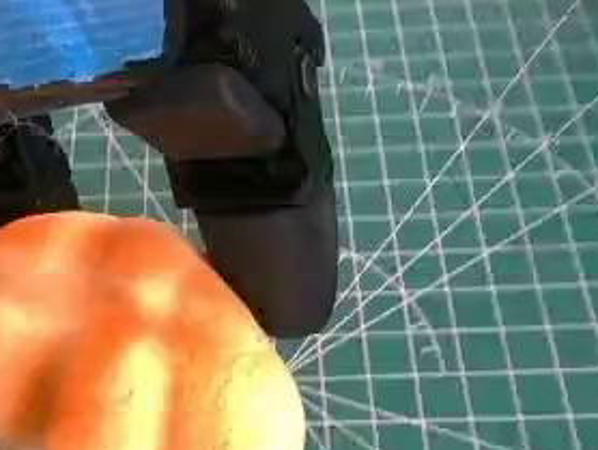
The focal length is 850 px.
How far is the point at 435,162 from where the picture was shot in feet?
0.69

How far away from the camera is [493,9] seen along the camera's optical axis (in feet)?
0.78

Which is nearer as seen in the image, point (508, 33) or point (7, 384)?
point (7, 384)

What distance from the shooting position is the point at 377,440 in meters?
0.17

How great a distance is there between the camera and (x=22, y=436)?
106mm

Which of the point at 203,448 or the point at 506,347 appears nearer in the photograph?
the point at 203,448

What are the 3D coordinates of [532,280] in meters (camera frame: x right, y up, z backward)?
(0.050, -0.012, -0.194)

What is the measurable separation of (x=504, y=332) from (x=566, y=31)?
9.0cm

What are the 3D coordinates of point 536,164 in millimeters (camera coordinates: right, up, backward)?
(55, 14, -210)

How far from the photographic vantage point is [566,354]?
0.18 meters

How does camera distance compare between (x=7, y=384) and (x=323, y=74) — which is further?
(x=323, y=74)

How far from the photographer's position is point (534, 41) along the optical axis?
0.23m

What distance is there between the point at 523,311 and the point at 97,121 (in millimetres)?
112

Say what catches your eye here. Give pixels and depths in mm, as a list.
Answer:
- round bread roll (110, 433): 107 mm

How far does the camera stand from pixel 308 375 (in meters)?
0.18

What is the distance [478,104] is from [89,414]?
144 mm

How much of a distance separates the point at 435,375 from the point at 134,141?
0.09m

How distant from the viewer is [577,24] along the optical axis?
23.4 cm
